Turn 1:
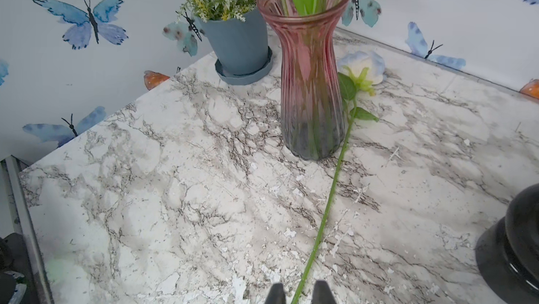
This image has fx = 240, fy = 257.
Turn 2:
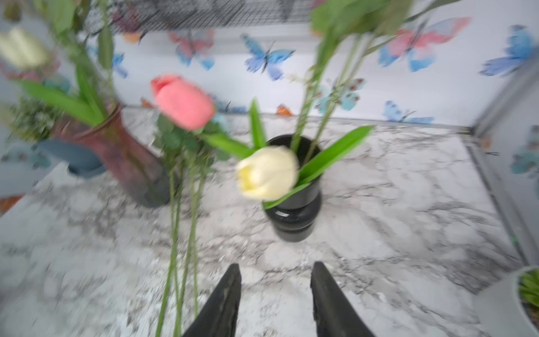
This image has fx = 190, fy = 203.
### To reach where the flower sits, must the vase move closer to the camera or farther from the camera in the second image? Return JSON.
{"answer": "closer"}

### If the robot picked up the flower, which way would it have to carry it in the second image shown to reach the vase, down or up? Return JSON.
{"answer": "down"}

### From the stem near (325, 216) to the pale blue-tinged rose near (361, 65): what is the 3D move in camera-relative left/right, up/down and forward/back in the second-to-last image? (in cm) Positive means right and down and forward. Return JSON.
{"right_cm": 8.0, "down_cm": -23.0, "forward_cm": 10.9}

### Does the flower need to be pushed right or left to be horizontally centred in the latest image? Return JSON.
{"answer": "right"}

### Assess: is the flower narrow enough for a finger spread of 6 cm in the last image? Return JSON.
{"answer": true}

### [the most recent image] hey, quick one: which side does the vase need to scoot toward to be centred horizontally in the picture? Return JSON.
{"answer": "right"}

